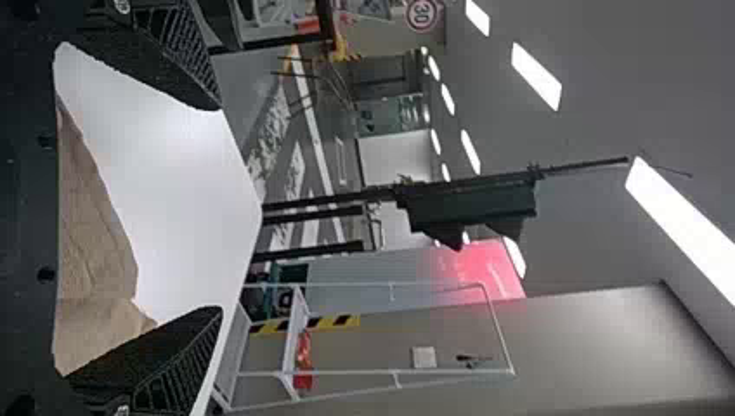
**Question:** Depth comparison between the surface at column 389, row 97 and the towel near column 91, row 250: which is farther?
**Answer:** The surface at column 389, row 97 is the more distant one.

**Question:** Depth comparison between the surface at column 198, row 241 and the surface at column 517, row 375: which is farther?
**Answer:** The surface at column 517, row 375 is the more distant one.

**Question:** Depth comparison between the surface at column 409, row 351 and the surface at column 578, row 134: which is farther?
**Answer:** The surface at column 578, row 134 is the more distant one.

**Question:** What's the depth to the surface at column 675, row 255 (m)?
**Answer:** About 2.21 m.

